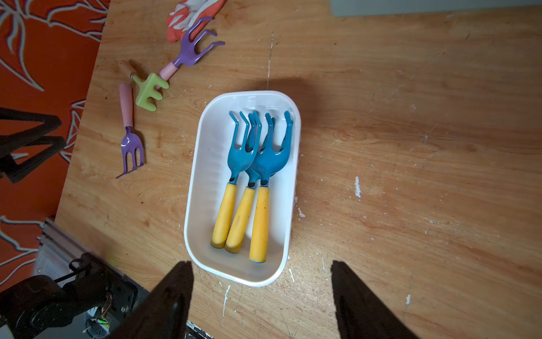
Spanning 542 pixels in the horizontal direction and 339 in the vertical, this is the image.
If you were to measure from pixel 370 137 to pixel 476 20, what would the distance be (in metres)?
0.19

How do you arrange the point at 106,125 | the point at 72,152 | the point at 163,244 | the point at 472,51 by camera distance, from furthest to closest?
the point at 72,152 → the point at 106,125 → the point at 163,244 → the point at 472,51

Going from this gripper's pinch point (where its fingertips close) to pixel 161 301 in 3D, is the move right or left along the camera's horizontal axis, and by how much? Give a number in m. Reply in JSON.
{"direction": "left", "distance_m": 0.039}

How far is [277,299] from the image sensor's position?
0.30 metres

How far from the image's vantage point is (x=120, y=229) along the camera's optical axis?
0.44 meters

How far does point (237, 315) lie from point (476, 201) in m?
0.37

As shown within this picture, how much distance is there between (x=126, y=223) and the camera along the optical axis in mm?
434

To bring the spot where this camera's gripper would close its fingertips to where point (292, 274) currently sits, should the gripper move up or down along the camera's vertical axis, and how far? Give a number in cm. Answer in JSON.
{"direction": "down", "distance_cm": 10.5}

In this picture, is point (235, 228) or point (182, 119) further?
point (182, 119)

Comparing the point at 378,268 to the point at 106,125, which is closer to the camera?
the point at 378,268

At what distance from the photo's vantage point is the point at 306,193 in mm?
297

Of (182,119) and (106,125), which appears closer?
(182,119)

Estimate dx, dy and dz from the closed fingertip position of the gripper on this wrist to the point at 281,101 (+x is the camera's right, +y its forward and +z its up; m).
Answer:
(0.022, 0.169, 0.134)

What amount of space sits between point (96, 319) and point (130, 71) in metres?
0.54

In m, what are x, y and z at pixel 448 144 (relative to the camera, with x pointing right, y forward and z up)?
(0.235, 0.242, 0.025)

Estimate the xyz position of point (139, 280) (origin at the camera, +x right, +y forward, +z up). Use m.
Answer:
(-0.266, 0.401, -0.228)

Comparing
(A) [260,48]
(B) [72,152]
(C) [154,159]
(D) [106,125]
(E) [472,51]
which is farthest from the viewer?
(B) [72,152]

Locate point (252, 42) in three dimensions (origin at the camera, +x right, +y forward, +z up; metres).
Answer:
(-0.025, 0.366, 0.221)

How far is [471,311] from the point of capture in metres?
0.22

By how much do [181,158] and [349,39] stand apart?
366 millimetres

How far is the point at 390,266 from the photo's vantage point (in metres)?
0.25

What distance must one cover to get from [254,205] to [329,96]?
205mm

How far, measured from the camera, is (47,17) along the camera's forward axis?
1.584ft

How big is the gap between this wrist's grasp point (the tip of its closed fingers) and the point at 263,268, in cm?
19.6

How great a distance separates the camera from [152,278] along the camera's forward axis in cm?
38.9

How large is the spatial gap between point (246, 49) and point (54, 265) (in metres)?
0.72

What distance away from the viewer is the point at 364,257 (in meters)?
0.26
